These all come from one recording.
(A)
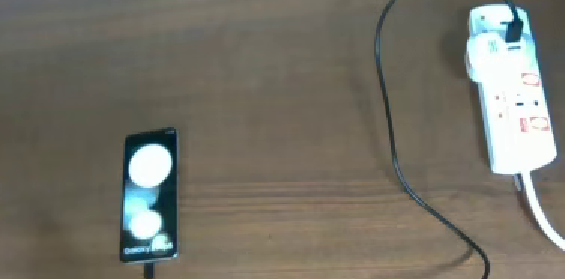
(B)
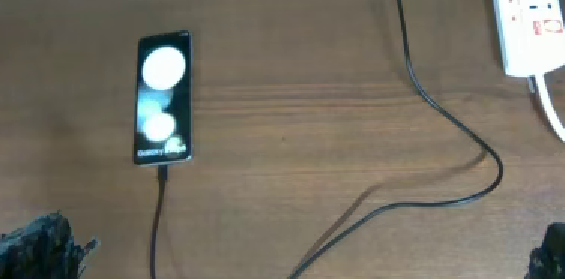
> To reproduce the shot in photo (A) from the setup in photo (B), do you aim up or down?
Up
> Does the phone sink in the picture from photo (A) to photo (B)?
No
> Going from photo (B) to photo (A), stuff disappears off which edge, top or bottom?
Bottom
